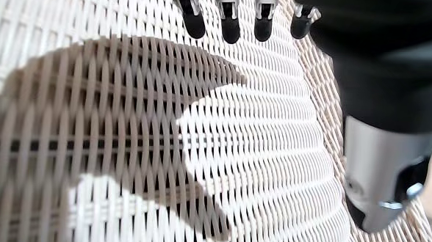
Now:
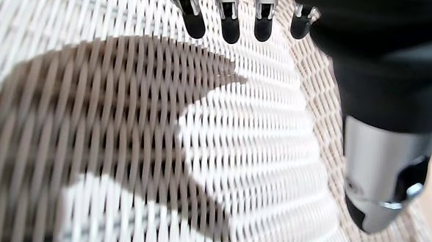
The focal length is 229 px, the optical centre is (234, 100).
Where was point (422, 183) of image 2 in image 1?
on the gripper
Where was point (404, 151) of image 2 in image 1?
on the gripper
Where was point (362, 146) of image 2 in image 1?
on the gripper
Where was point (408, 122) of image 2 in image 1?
on the gripper
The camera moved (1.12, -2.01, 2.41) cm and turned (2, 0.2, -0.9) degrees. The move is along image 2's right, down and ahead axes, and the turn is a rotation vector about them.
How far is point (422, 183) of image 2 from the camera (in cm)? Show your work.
Same point in image 1: it moves with the camera, so can't triangulate
Estimated depth ≈ 6.6 cm
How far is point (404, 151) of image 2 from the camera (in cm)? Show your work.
Same point in image 1: it moves with the camera, so can't triangulate
Estimated depth ≈ 6.0 cm
